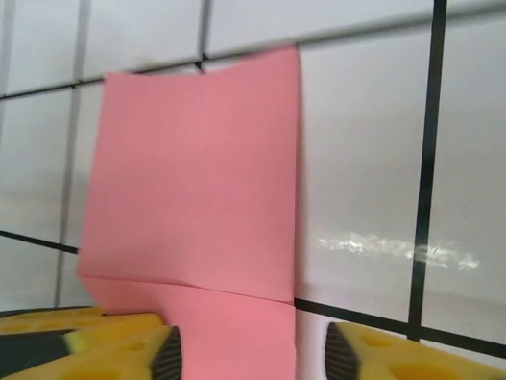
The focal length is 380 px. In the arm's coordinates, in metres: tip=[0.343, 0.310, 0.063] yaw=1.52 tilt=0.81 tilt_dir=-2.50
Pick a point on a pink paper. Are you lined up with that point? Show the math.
Pink paper: pixel (191, 195)
Where the gripper would land if it went straight down: (332, 315)
Gap right in the image: about -0.065 m
Gap up in the image: about 0.049 m
Image right, in the arm's axes = (cos(yaw), sin(yaw)) = (cos(1.52), sin(1.52)) = (0.051, 0.999)
Image up, in the arm's axes = (-sin(yaw), cos(yaw)) = (-0.999, 0.051)
Move = gap right * image right + gap up * image up = -0.065 * (0.051, 0.999) + 0.049 * (-0.999, 0.051) = (-0.052, -0.062) m
New position = tip + move = (0.343, 0.310) + (-0.052, -0.062) = (0.291, 0.248) m
Length of the move = sqrt((-0.052)^2 + (-0.062)^2) = 0.081 m
Lined up (within 0.02 m)? 0.081 >= 0.02, so no
